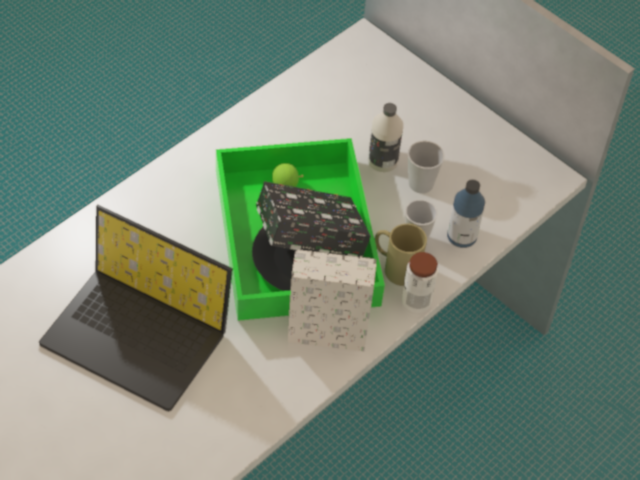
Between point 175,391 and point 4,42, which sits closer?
point 175,391

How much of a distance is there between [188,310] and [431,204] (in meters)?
0.56

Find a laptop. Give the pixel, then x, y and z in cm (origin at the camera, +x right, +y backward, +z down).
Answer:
[144,312], at (-35.6, -287.9, 14.7)

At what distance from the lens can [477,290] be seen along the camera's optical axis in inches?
147.91

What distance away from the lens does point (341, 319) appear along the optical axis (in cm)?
278.3

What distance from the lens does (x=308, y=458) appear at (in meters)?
3.43

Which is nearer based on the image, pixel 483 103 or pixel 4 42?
pixel 483 103

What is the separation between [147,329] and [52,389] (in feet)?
0.73

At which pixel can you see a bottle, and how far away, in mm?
(466, 215), 2950 mm

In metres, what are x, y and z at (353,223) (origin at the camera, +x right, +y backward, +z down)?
(0.069, -2.911, -0.034)

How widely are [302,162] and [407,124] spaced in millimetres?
278

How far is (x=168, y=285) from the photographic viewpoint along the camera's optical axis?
2.85 metres

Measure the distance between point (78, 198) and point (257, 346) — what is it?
1.19m

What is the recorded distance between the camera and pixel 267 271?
295.2 cm

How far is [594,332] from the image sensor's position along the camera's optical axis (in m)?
3.69

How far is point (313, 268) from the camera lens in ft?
8.87

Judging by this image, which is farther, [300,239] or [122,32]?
[122,32]

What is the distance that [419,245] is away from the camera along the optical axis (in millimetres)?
2953

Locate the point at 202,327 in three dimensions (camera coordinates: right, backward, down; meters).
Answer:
(-0.237, -2.865, 0.177)
